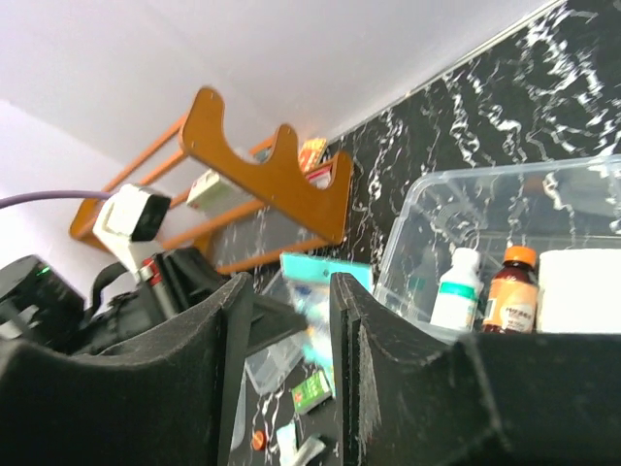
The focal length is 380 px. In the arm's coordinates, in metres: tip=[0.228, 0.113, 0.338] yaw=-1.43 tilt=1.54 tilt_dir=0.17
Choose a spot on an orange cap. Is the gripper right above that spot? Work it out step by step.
Orange cap: at (525, 254)
Where the gripper would land: (556, 411)
Error right in the image ~ 0.033 m (measured parallel to the ground, though from here the point appears left of the landing spot)
Error up in the image ~ 0.138 m
Image right, in the arm's axes = (cos(yaw), sin(yaw)) = (cos(-1.43), sin(-1.43)) = (0.140, -0.990)
Image up, in the arm's axes = (-sin(yaw), cos(yaw)) = (0.990, 0.140)
Move = error right * image right + error up * image up = 0.033 * (0.140, -0.990) + 0.138 * (0.990, 0.140) = (0.141, -0.013) m
Goal = tip + move = (0.228, 0.113) + (0.141, -0.013) = (0.369, 0.100) m
Distance to move = sqrt(0.141**2 + (-0.013)**2) = 0.142 m
Lined up (within 0.02 m)? 0.142 >= 0.02, so no
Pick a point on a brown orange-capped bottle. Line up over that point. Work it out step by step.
Brown orange-capped bottle: at (511, 301)
Where the gripper would land: (556, 411)
Error right in the image ~ 0.008 m (measured parallel to the ground, though from here the point appears left of the landing spot)
Error up in the image ~ 0.091 m
Image right, in the arm's axes = (cos(yaw), sin(yaw)) = (cos(-1.43), sin(-1.43)) = (0.140, -0.990)
Image up, in the arm's axes = (-sin(yaw), cos(yaw)) = (0.990, 0.140)
Move = error right * image right + error up * image up = 0.008 * (0.140, -0.990) + 0.091 * (0.990, 0.140) = (0.091, 0.005) m
Goal = tip + move = (0.228, 0.113) + (0.091, 0.005) = (0.319, 0.118) m
Distance to move = sqrt(0.091**2 + 0.005**2) = 0.091 m
Lined up before the move (within 0.02 m)? 0.091 >= 0.02, so no
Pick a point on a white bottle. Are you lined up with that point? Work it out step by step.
White bottle: at (460, 283)
Where the gripper would land: (556, 411)
Error right in the image ~ -0.036 m
Error up in the image ~ 0.129 m
Image right, in the arm's axes = (cos(yaw), sin(yaw)) = (cos(-1.43), sin(-1.43)) = (0.140, -0.990)
Image up, in the arm's axes = (-sin(yaw), cos(yaw)) = (0.990, 0.140)
Move = error right * image right + error up * image up = -0.036 * (0.140, -0.990) + 0.129 * (0.990, 0.140) = (0.123, 0.054) m
Goal = tip + move = (0.228, 0.113) + (0.123, 0.054) = (0.351, 0.167) m
Distance to move = sqrt(0.123**2 + 0.054**2) = 0.134 m
Lined up (within 0.02 m)? 0.134 >= 0.02, so no
